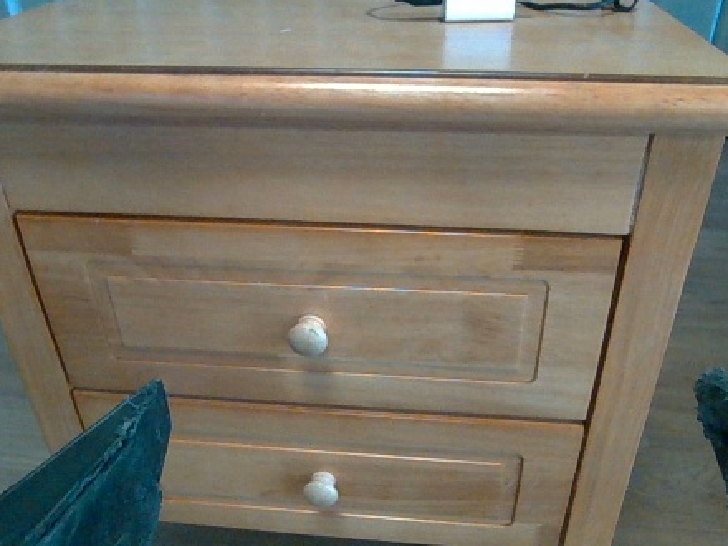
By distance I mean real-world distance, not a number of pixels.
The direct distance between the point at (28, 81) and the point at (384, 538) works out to 0.426m.
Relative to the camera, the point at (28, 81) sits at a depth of 0.346m.
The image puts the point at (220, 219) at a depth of 0.401m.
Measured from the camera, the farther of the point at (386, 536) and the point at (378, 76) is the point at (386, 536).
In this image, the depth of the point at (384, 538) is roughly 0.549m.
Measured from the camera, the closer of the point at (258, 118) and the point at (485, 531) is the point at (258, 118).
